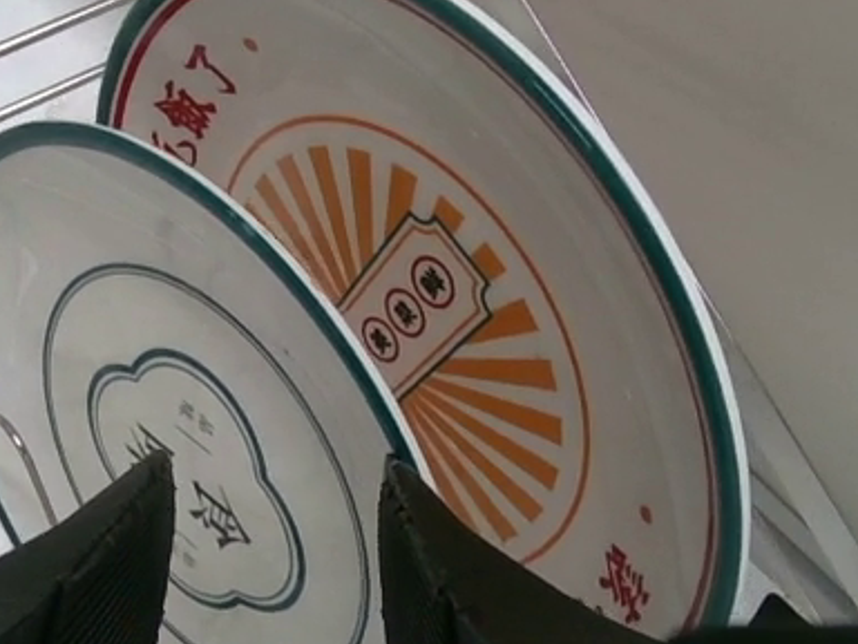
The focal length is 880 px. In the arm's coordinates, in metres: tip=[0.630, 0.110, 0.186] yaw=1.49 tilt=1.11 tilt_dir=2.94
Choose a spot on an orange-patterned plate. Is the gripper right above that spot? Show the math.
Orange-patterned plate: pixel (490, 276)
Going straight down, the gripper lands at: (178, 518)
Offset right in the image ≈ 0.042 m
Offset up in the image ≈ 0.040 m
Image right, in the arm's axes = (cos(yaw), sin(yaw)) = (cos(1.49), sin(1.49)) = (0.081, 0.997)
Image up, in the arm's axes = (-sin(yaw), cos(yaw)) = (-0.997, 0.081)
Move = offset right × image right + offset up × image up = 0.042 × (0.081, 0.997) + 0.040 × (-0.997, 0.081) = (-0.036, 0.045) m
New position = tip + move = (0.630, 0.110) + (-0.036, 0.045) = (0.594, 0.155) m
Length of the move = √((-0.036)² + 0.045²) = 0.058 m
Lined up (within 0.02 m)? 0.058 ≥ 0.02, so no
